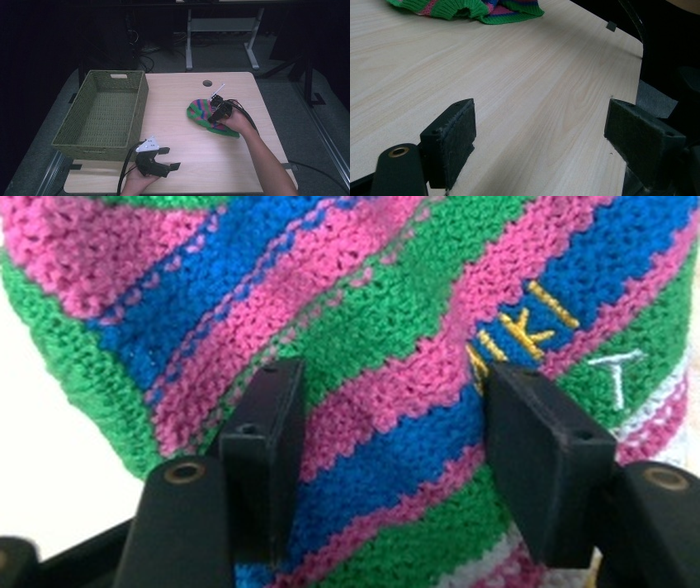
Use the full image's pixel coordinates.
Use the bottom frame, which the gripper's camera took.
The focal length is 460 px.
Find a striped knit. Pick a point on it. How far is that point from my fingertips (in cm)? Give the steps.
Where the fingertips would meet: at (386, 387), depth: about 11.2 cm
Striped knit: at (357, 298), depth: about 8.8 cm
Ahead = object depth - fingertip depth = 8.8 - 11.2 = -2.4 cm
Right of the fingertips: about -0.7 cm
Down from the fingertips: about -1.8 cm
Straight-line distance = sqrt(ahead^2 + right^2 + down^2) = sqrt((-2.4)^2 + (-0.7)^2 + (-1.8)^2) = 3.1 cm
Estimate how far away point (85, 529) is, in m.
0.11
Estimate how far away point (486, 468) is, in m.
0.09
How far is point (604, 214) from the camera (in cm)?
8.6
